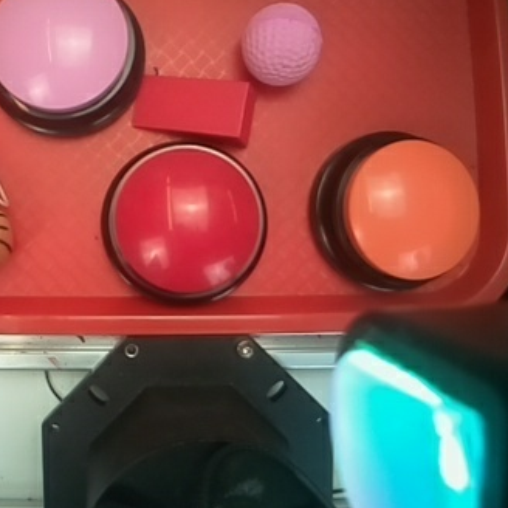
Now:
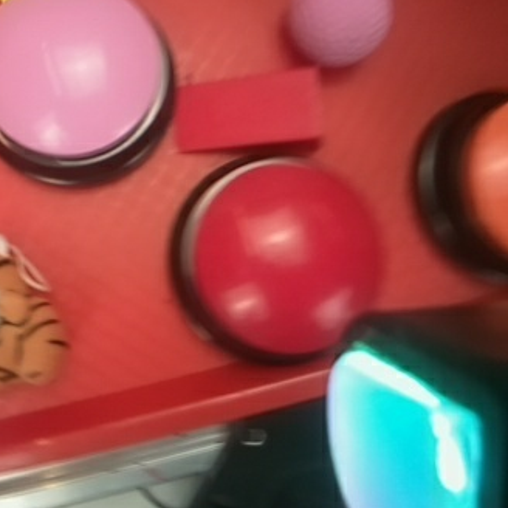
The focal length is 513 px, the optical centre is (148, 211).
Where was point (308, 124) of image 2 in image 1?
[234, 126]
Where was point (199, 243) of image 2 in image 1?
[123, 197]
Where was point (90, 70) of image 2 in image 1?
[79, 47]
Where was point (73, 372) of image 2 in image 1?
[14, 274]
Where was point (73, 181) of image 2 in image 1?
[47, 130]
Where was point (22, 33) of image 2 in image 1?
[29, 9]
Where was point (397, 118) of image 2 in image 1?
[316, 138]
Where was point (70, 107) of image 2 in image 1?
[51, 73]
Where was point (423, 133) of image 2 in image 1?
[334, 155]
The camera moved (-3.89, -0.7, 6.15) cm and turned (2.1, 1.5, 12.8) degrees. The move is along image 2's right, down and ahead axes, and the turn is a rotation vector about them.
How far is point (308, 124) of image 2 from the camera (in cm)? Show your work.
In image 1: (234, 126)
Lens distortion: small
Without the rotation = (234, 126) rotated by (-2.1, -1.5, -12.8) degrees = (201, 130)
Shift in x = 201 - 308 = -107 px
Pixels from centre = 201 - 148 = 53 px
Depth = (focal length * move right - pixels from centre * move ahead) / shift = (513 * (-3.89) - 53 * 6.15) / (-107) = (-1995.57 - 325.95) / (-107) = -2321.52 / (-107) = 21.7 cm
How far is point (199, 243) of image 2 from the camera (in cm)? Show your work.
In image 1: (123, 197)
Lens distortion: small
Without the rotation = (123, 197) rotated by (-2.1, -1.5, -12.8) degrees = (109, 223)
Shift in x = 109 - 199 = -90 px
Pixels from centre = 109 - 148 = -39 px
Depth = (focal length * move right - pixels from centre * move ahead) / shift = (513 * (-3.89) - (-39) * 6.15) / (-90) = (-1995.57 - (-239.85)) / (-90) = -1755.72 / (-90) = 19.5 cm
